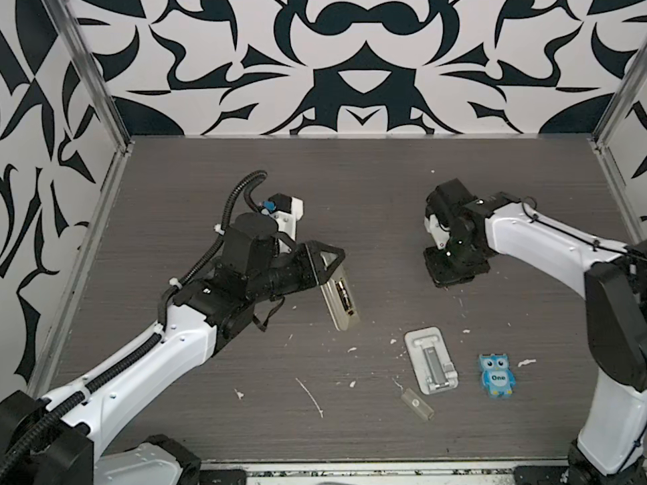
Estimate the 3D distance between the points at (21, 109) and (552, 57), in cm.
106.3
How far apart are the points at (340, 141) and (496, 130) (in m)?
0.39
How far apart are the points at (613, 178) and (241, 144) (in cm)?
90.0
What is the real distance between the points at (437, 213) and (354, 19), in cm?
46.2
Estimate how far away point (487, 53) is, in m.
1.11
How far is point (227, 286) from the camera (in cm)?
64.1
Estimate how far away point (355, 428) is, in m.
0.82
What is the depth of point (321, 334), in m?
0.92
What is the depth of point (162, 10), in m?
1.02
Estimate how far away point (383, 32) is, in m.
1.07
